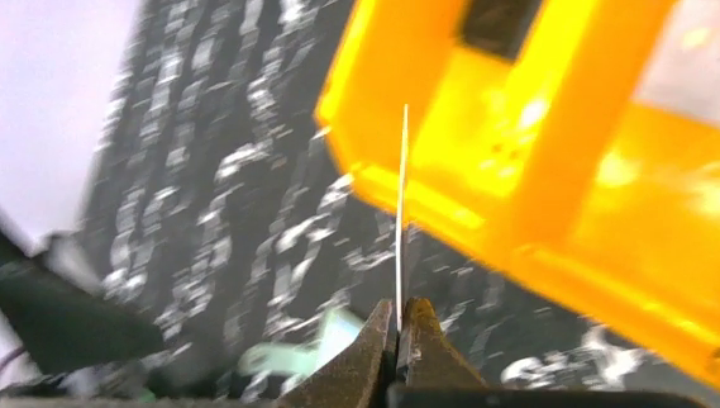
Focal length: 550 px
Q1. From this vantage point, how far off is point 654,33 in cm?
A1. 26.1

Q2. Depth estimate for point 19,207, please. I need it in cm.
A2. 68.6

Q3. What's the depth to point 415,197 in cm?
A3. 30.4

Q4. What's the camera's distance to point 320,265 in cm?
A4. 41.0

Q5. Distance of point 567,357 from the lens in cm?
A5. 27.5

Q6. Does point 425,294 lie beyond 20 cm of the camera? Reply YES or NO.
A6. YES.

Q7. What is the depth value of point 271,368 in cm?
A7. 43.4

Q8. Compute the norm of the vector from point 425,294 to point 320,265. I need it in cm.
A8. 9.8

